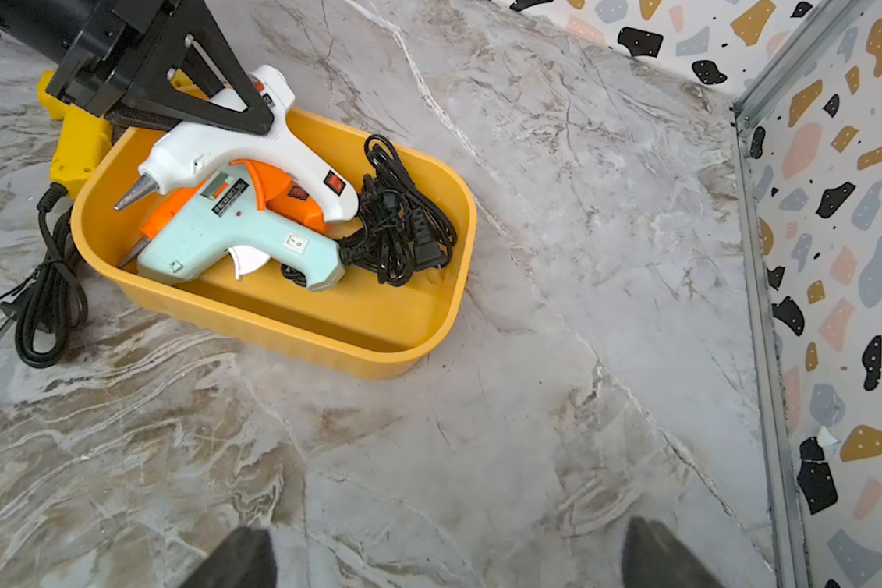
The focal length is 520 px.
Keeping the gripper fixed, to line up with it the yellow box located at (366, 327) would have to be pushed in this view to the right.
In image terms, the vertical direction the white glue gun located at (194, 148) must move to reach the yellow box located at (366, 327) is down.
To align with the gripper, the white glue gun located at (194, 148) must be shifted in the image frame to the right.
